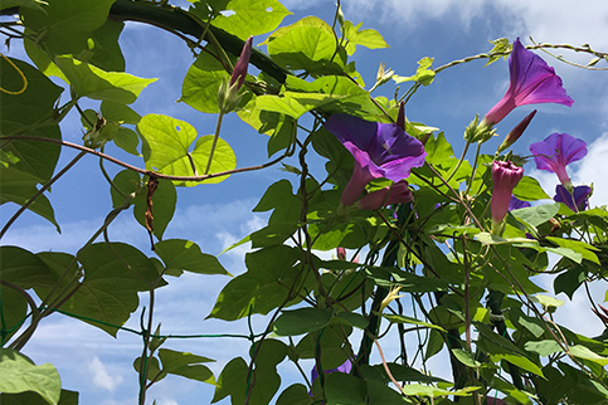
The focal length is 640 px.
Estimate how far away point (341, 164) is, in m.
0.537
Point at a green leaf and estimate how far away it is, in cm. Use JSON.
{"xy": [373, 400], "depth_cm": 44.4}
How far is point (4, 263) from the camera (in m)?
0.475
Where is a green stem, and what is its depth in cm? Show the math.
Pixel: (214, 141)
Edge pixels: (205, 175), (222, 112)
Apparent size = √((222 - 205)² + (175 - 112)²) = 65 px
True size ≈ 4.2 cm
Distance from the camera = focal length × true size / apparent size = 640 × 4.2 / 65 = 41.4 cm
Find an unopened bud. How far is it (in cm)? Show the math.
Pixel: (516, 132)
Edge pixels: (496, 154), (536, 111)
Apparent size = √((536 - 496)² + (154 - 111)²) = 59 px
True size ≈ 4.9 cm
Distance from the camera = focal length × true size / apparent size = 640 × 4.9 / 59 = 53.2 cm
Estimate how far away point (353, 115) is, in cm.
50.1
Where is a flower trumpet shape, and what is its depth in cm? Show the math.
Pixel: (374, 152)
Edge pixels: (325, 127), (419, 166)
Apparent size = √((419 - 325)² + (166 - 127)²) = 102 px
True size ≈ 8.0 cm
Distance from the camera = focal length × true size / apparent size = 640 × 8.0 / 102 = 50.2 cm
